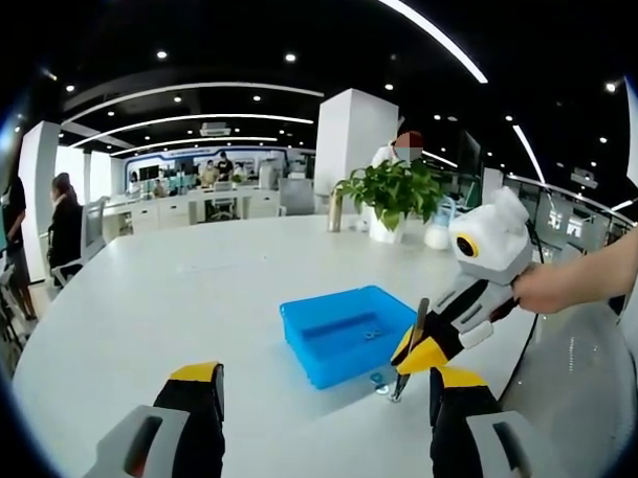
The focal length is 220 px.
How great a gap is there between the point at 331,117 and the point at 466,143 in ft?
7.531

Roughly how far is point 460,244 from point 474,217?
1.17 inches

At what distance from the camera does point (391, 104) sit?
2.938m

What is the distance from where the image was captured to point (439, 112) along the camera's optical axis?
2957 mm

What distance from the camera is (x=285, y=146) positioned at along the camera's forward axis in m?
5.163

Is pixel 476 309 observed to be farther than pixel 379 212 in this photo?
No

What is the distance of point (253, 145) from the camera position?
5044mm

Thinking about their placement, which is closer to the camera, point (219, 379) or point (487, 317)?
point (219, 379)

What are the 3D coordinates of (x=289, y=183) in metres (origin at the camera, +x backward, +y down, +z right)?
(-2.748, -0.713, -0.376)

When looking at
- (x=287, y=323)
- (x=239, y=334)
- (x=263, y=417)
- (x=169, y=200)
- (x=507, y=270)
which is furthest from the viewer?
(x=169, y=200)

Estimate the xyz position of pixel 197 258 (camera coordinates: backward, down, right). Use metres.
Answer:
(-0.567, 0.050, -0.352)

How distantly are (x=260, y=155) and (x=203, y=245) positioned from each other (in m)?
4.797

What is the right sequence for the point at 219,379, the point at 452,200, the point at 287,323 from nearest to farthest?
1. the point at 219,379
2. the point at 287,323
3. the point at 452,200

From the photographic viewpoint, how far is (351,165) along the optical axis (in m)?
3.052

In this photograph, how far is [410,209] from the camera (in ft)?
2.329

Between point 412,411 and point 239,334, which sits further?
point 239,334

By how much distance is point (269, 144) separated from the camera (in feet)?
16.702

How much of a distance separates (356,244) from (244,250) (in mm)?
379

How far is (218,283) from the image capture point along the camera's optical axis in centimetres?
43.9

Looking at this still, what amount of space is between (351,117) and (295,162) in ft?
8.008

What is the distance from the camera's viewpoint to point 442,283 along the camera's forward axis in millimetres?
487

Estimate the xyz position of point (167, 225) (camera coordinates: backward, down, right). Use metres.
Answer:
(-2.101, -0.199, -1.747)

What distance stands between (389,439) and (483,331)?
14.1 centimetres
